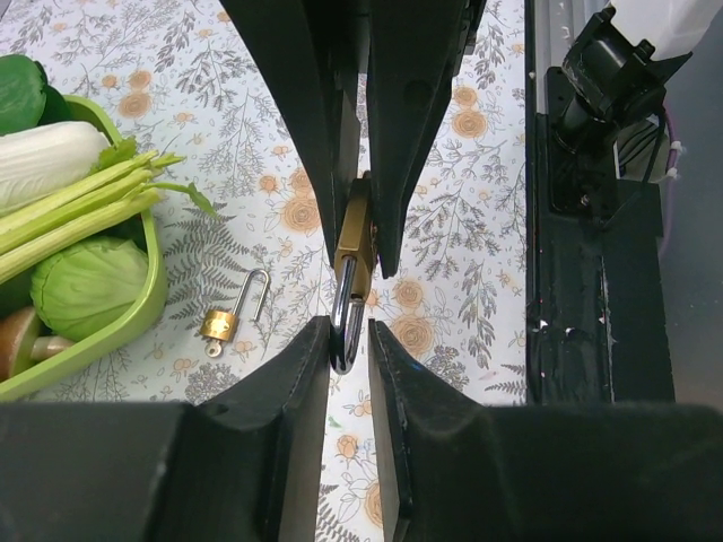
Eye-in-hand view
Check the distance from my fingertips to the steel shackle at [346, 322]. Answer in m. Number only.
0.012
